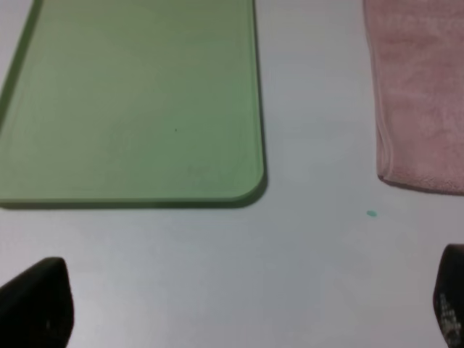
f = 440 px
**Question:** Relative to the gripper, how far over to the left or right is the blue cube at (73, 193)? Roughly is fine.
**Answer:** I can't tell, because I don't see any blue cube.

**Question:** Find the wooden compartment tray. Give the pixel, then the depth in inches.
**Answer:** I'd need a view that shows the wooden compartment tray, and this one doesn't.

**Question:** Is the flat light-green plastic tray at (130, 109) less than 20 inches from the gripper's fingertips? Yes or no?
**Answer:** yes

